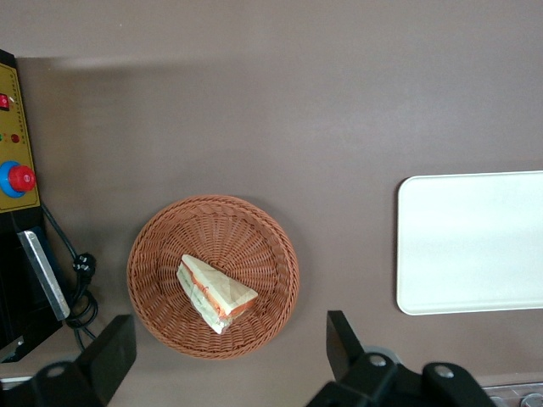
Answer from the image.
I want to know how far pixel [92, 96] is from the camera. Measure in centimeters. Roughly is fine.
About 57 centimeters
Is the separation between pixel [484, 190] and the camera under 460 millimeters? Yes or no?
No
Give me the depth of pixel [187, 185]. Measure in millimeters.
About 595 millimeters
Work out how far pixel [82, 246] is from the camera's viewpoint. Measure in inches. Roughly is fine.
About 24 inches
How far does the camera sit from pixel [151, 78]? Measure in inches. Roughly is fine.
About 23 inches
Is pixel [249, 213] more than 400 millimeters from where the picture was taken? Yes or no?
Yes
